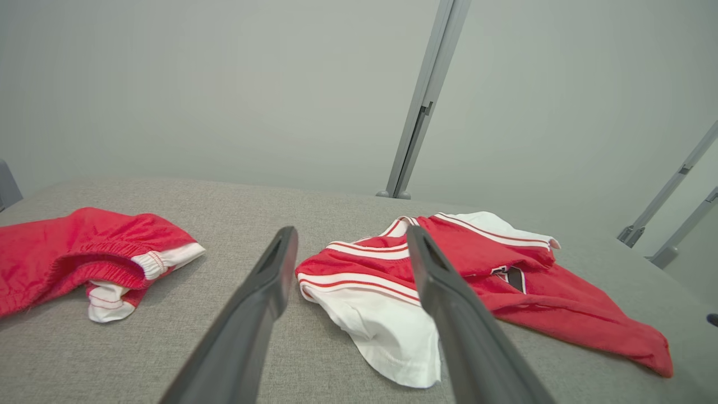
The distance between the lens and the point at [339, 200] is 46 cm.
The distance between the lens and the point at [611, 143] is 85 cm.
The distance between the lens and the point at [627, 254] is 52 cm.
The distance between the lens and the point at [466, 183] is 85 cm.
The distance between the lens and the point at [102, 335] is 20 cm.
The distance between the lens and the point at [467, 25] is 61 cm.
